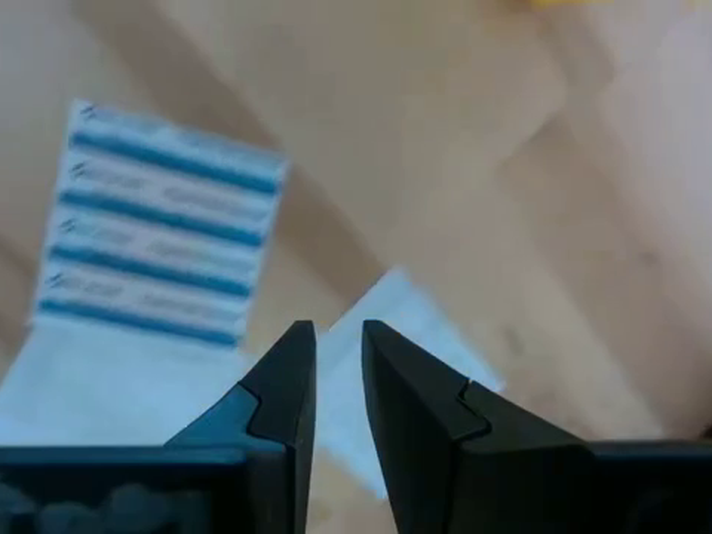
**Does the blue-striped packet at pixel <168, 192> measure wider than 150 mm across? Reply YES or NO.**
NO.

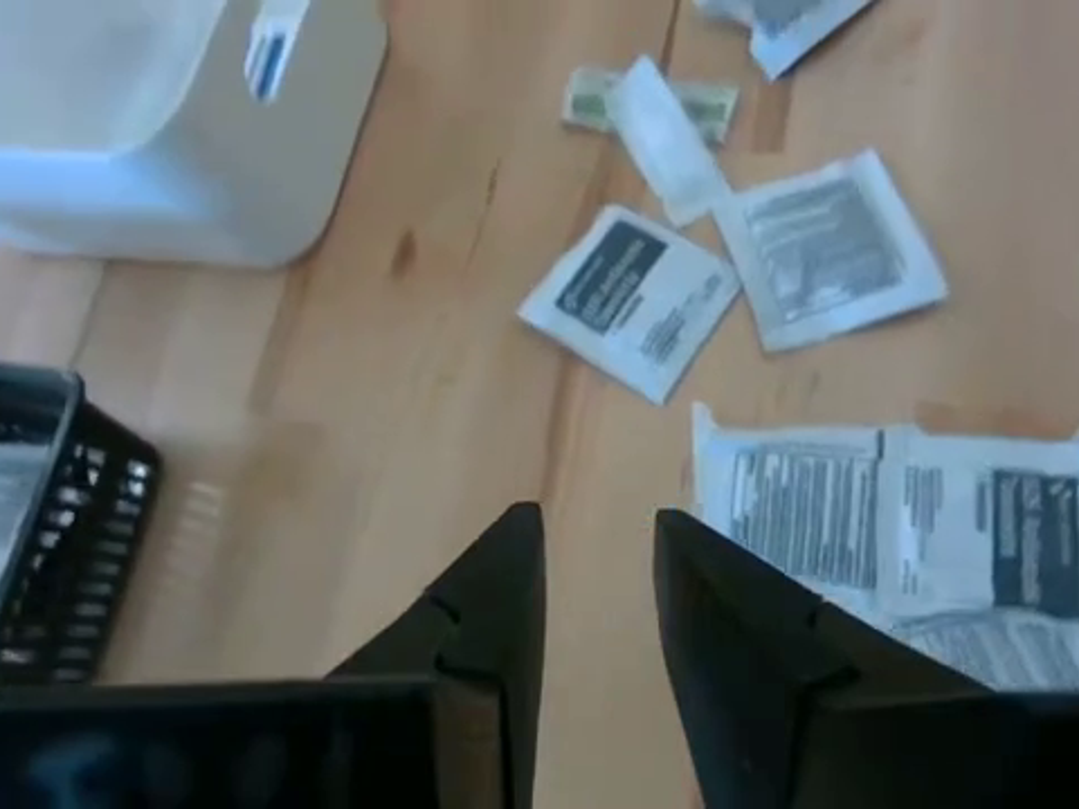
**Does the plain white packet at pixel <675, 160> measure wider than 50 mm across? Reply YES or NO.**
NO.

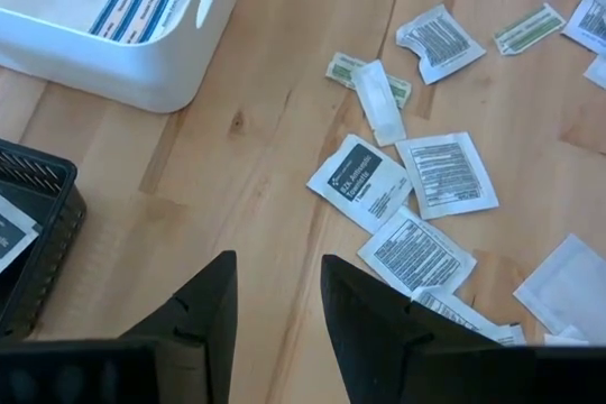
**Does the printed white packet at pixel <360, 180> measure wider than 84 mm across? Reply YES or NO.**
NO.

